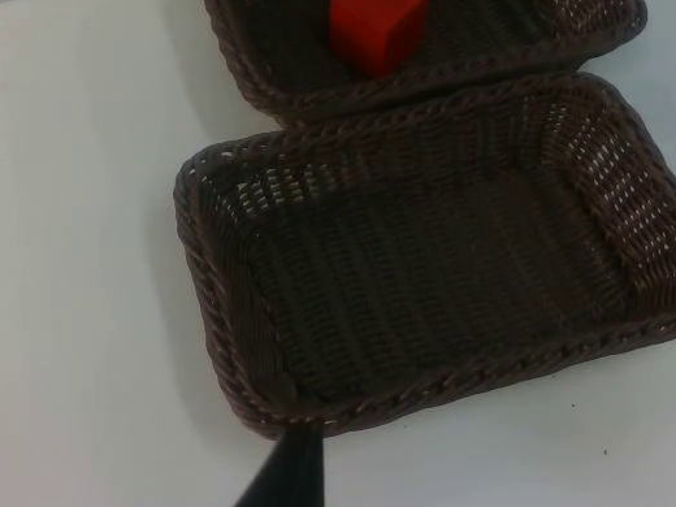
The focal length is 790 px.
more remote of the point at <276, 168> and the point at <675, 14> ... The point at <675, 14>
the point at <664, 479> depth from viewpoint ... 0.454 meters
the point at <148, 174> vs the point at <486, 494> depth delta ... 0.107 meters
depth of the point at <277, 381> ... 0.443 meters
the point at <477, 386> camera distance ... 0.414 meters
